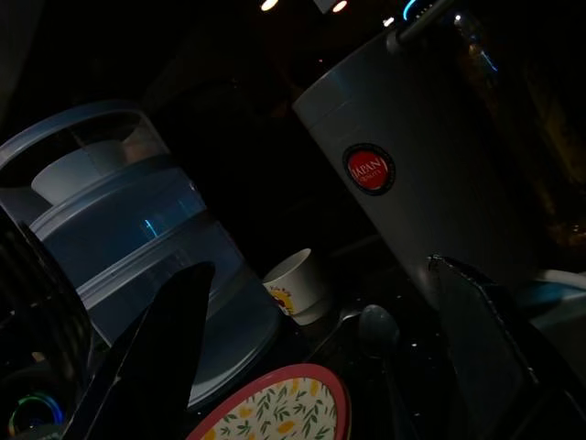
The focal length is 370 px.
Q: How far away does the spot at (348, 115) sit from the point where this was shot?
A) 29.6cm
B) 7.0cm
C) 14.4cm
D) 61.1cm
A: A
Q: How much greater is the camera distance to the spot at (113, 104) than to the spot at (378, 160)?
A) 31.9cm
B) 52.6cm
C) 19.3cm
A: C
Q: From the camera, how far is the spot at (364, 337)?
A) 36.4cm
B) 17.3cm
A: A
